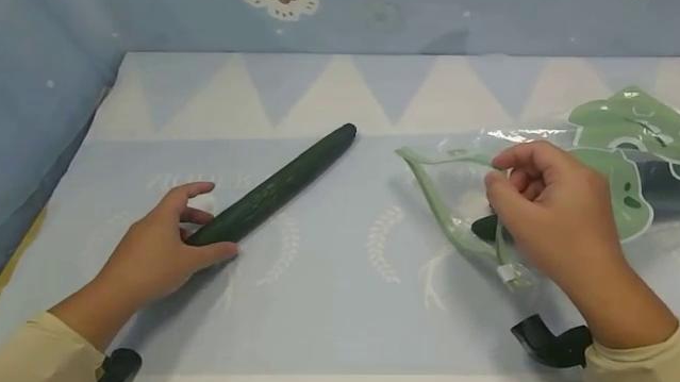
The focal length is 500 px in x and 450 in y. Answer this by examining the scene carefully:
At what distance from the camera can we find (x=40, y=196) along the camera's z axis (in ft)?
2.093

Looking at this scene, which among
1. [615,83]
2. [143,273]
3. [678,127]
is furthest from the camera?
[615,83]

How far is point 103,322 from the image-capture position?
1.366 feet

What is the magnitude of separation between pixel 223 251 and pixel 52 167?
277 millimetres

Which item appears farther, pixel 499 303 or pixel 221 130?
pixel 221 130

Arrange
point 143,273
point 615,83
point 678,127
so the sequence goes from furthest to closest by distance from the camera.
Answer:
point 615,83 > point 678,127 > point 143,273

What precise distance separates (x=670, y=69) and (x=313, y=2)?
47.1cm

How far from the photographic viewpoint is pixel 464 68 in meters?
0.648

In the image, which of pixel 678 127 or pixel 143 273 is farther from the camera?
pixel 678 127

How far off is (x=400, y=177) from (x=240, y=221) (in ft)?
0.594

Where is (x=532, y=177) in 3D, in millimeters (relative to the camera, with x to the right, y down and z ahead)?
(151, -12, 379)

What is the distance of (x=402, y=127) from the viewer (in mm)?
611

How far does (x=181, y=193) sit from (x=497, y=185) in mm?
304

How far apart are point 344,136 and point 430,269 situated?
20.6 cm

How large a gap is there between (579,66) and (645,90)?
9.7cm

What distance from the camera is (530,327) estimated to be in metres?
0.386

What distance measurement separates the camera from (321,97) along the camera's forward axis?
25.70 inches

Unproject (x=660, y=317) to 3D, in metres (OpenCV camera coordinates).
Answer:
(0.207, 0.092, 0.307)

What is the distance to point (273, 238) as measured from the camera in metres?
0.555

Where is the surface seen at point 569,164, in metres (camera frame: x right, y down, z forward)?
(0.159, -0.020, 0.333)

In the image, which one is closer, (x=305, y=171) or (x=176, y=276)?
(x=176, y=276)

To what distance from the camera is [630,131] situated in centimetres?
51.7

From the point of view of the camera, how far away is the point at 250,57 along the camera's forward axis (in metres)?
0.734
